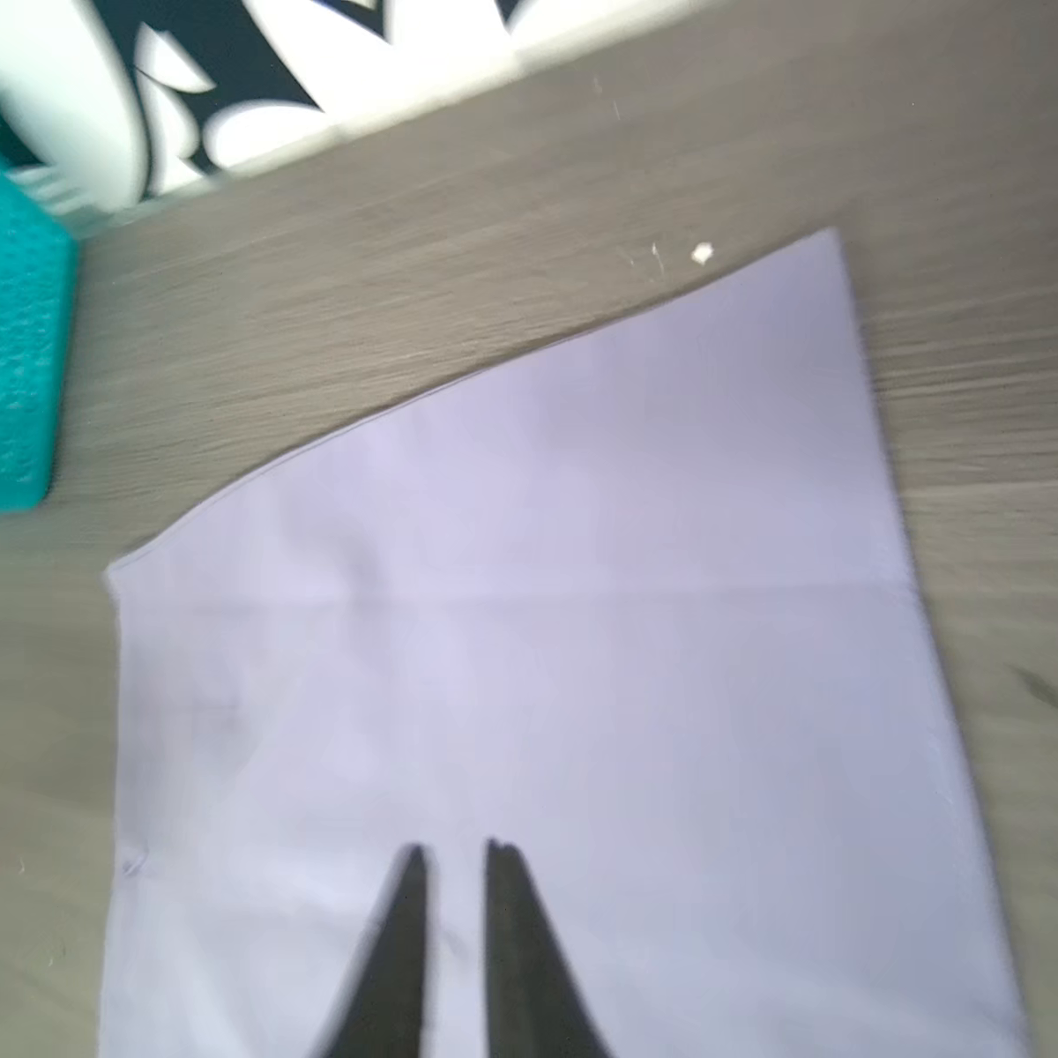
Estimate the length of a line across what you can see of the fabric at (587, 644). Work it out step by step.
Actual size ≈ 40.7 cm
Edges: (121, 644), (932, 644)
Size in pixels = 932 − 121 = 811 px
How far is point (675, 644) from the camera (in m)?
0.23
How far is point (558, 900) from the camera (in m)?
0.23
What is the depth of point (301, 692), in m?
0.30
